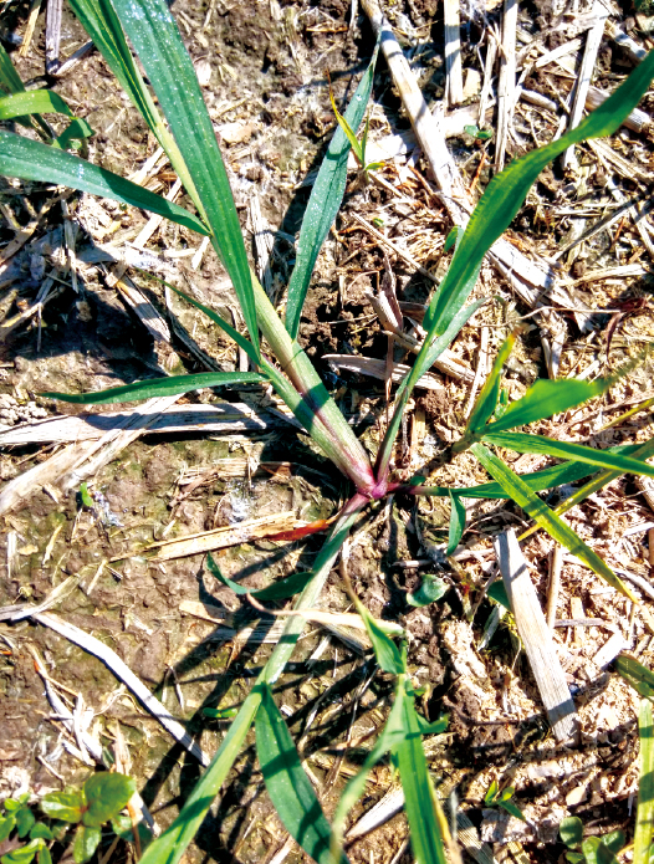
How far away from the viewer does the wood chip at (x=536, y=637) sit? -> about 0.21 m
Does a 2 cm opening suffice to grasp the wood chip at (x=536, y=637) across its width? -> yes
